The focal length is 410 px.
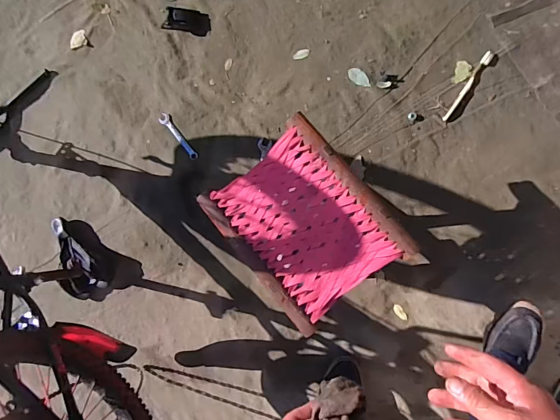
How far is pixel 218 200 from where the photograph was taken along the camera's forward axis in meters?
0.752

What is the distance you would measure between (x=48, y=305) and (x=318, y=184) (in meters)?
0.837

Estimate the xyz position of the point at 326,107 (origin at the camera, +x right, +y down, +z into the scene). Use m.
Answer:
(0.115, -0.252, 0.998)

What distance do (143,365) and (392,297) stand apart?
0.673 metres

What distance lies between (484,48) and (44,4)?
1111 millimetres

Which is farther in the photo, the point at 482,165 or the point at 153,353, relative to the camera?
the point at 153,353

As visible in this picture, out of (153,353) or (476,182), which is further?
(153,353)

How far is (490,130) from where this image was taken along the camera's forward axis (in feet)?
3.124

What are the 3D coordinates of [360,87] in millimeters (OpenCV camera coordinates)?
(195, -296, 984)

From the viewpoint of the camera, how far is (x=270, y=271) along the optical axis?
737 millimetres

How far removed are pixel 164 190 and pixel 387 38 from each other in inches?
26.28

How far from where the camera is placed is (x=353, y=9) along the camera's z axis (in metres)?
0.972

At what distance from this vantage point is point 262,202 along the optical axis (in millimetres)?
744

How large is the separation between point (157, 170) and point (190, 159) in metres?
0.092

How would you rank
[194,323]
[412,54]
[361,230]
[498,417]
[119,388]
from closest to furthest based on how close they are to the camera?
[498,417]
[361,230]
[119,388]
[412,54]
[194,323]

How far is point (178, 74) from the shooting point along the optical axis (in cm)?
103.6

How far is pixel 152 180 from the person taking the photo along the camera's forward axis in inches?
41.33

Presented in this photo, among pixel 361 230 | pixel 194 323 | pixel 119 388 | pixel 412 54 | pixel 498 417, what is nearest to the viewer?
pixel 498 417

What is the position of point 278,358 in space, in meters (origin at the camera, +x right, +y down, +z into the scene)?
(-0.004, 0.377, 1.033)

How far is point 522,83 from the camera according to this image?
36.50 inches

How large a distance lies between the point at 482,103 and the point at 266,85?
0.514 m

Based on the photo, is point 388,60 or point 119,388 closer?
point 119,388

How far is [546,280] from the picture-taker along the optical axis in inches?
36.67
